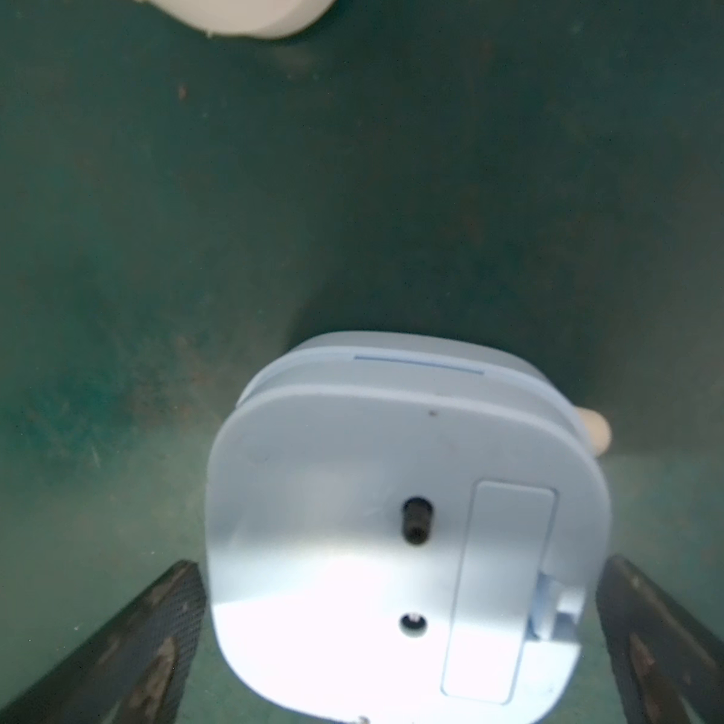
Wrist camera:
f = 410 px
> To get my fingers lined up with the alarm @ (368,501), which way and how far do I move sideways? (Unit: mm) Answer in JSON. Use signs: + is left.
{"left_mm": 5}
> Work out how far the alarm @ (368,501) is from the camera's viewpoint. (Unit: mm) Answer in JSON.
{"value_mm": 88}
